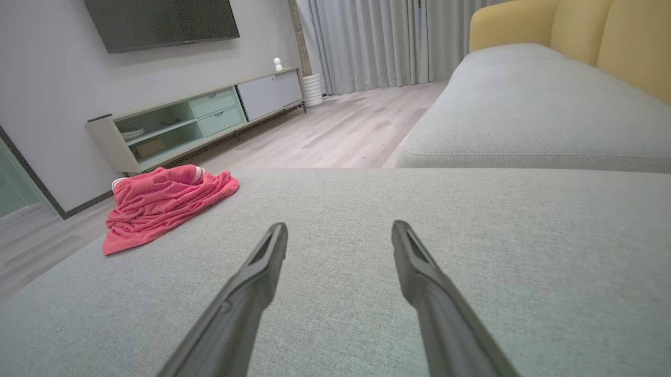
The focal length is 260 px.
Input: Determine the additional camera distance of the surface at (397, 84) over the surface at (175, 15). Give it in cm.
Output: 146 cm
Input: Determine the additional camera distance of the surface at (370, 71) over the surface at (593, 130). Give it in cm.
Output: 307 cm
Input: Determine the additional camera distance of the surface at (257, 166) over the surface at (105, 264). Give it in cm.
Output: 142 cm
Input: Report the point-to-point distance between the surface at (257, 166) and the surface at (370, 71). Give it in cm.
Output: 257 cm
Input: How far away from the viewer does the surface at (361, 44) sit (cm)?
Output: 339 cm
